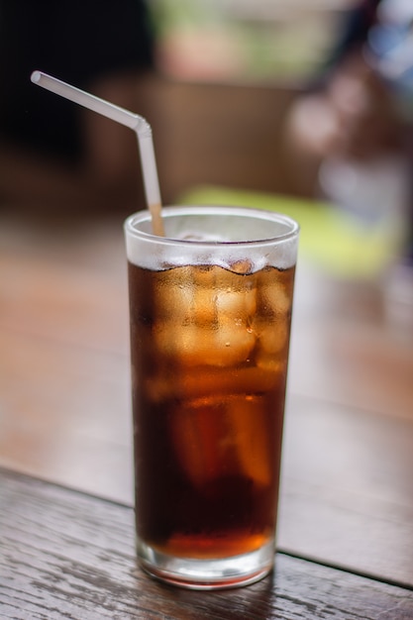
Relative to the camera, the glass base at pixel (208,568) sits at a depth of 47.4 centimeters.
Along the camera's viewing axis, the tall glass at pixel (208,390) is 46.8 centimeters out.
From the look of it, the bent straw at pixel (126,121) is 46.3 centimeters from the camera.
